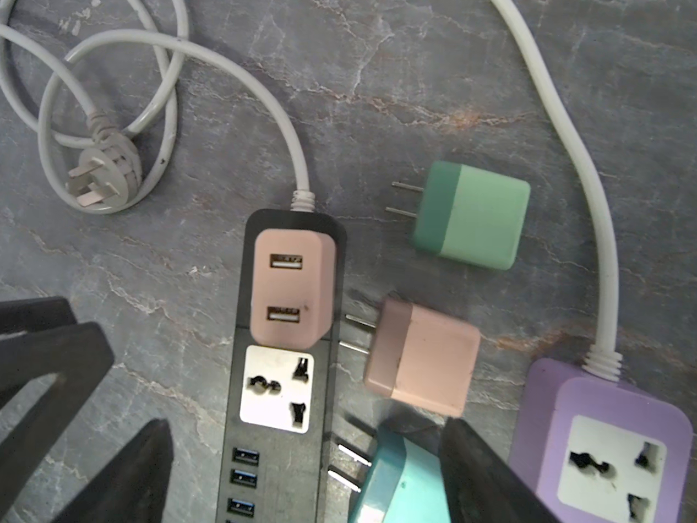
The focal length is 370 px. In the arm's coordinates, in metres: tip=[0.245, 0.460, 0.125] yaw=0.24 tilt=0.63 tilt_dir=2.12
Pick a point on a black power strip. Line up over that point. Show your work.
Black power strip: pixel (280, 482)
Spot straight below the gripper: (344, 354)
Gap right in the image ~ -0.028 m
Gap up in the image ~ -0.051 m
Image right, in the arm's axes = (cos(yaw), sin(yaw)) = (cos(0.24), sin(0.24)) = (0.971, 0.238)
Image up, in the arm's axes = (-sin(yaw), cos(yaw)) = (-0.238, 0.971)
Move = gap right * image right + gap up * image up = -0.028 * (0.971, 0.238) + (-0.051) * (-0.238, 0.971) = (-0.015, -0.056) m
New position = tip + move = (0.245, 0.460) + (-0.015, -0.056) = (0.230, 0.404) m
Length of the move = sqrt((-0.015)**2 + (-0.056)**2) = 0.058 m
Lined up before the move (within 0.02 m)? 0.058 >= 0.02, so no
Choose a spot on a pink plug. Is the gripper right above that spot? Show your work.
Pink plug: pixel (288, 288)
Spot straight below the gripper: (344, 354)
Gap right in the image ~ -0.012 m
Gap up in the image ~ 0.035 m
Image right, in the arm's axes = (cos(yaw), sin(yaw)) = (cos(0.24), sin(0.24)) = (0.971, 0.238)
Image up, in the arm's axes = (-sin(yaw), cos(yaw)) = (-0.238, 0.971)
Move = gap right * image right + gap up * image up = -0.012 * (0.971, 0.238) + 0.035 * (-0.238, 0.971) = (-0.020, 0.031) m
New position = tip + move = (0.245, 0.460) + (-0.020, 0.031) = (0.225, 0.491) m
Length of the move = sqrt((-0.020)**2 + 0.031**2) = 0.037 m
Lined up (within 0.02 m)? 0.037 >= 0.02, so no
